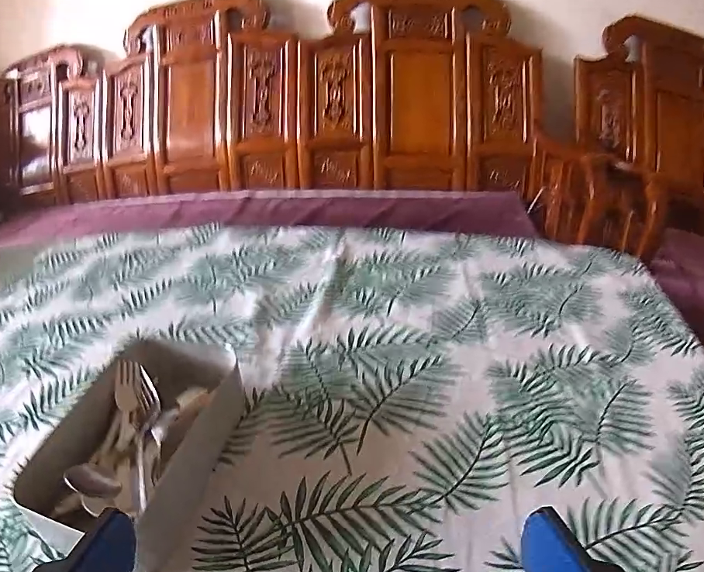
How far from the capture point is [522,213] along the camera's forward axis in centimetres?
116.9

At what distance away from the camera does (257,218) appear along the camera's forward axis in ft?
3.857

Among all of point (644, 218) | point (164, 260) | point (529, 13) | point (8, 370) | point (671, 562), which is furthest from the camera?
point (529, 13)

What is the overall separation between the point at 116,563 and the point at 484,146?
1.366 m

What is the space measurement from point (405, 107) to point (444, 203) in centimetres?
31.8

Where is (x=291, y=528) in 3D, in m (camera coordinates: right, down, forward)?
(-0.042, 0.167, 0.299)

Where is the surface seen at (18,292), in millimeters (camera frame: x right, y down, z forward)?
(-559, -16, 667)

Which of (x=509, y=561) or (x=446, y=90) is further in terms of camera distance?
(x=446, y=90)

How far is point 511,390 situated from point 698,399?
0.226 metres

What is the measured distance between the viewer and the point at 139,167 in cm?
148.1

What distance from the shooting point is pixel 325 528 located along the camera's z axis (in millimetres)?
299

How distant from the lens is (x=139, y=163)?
58.15 inches

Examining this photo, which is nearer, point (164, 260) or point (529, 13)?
point (164, 260)

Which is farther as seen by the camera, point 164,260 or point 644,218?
point 644,218

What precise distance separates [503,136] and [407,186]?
0.319 m

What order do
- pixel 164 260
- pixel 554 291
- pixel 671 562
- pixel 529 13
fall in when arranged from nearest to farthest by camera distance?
pixel 671 562 → pixel 554 291 → pixel 164 260 → pixel 529 13

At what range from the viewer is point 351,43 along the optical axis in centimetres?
129.4

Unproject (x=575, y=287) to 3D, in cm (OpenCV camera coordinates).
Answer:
(30.8, -0.8, 61.3)

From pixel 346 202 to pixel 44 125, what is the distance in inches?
49.34

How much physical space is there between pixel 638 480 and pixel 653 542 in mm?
62

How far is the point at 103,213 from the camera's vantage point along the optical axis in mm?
1375

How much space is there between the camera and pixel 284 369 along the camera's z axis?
0.462 meters

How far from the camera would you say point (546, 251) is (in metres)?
0.721
